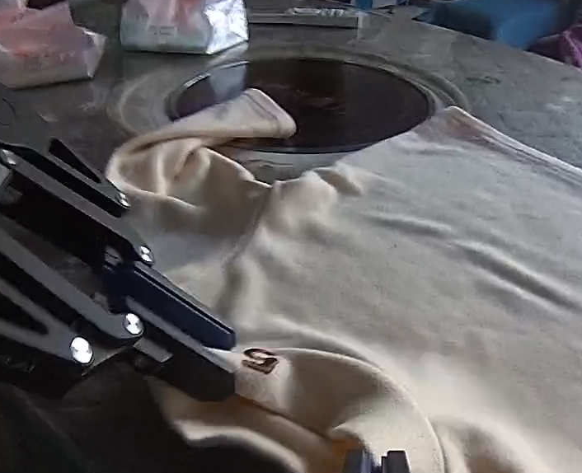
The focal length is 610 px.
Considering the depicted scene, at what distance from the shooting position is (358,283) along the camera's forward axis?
0.991 ft

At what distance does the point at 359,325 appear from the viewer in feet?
0.905

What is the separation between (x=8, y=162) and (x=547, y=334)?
0.798 ft

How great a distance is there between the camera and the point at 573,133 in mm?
496

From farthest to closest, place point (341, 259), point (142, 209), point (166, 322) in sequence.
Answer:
point (142, 209) > point (341, 259) > point (166, 322)

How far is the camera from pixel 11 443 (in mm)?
243

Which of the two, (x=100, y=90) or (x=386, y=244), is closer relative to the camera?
(x=386, y=244)

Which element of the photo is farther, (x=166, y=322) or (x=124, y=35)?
(x=124, y=35)

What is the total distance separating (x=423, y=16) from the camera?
1459mm

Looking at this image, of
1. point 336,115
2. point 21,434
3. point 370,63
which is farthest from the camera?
point 370,63

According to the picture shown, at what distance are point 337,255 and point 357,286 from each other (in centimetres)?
2.7

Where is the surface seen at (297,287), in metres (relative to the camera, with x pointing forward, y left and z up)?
(0.300, -0.003, -0.025)

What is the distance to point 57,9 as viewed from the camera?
22.44 inches

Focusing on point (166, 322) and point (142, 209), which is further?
point (142, 209)

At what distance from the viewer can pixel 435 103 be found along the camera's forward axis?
54.4cm

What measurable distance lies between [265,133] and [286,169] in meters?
0.050

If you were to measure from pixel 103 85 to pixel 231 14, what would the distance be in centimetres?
16.5

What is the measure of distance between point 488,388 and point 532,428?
27 mm

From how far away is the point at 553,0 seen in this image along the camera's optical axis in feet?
5.747

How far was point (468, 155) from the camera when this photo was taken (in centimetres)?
43.1

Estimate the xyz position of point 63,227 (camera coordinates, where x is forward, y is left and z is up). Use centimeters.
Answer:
(21.7, 8.4, 0.5)

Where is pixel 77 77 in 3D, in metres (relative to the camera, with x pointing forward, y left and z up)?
(0.591, 0.221, 0.166)

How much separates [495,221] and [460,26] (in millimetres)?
1218
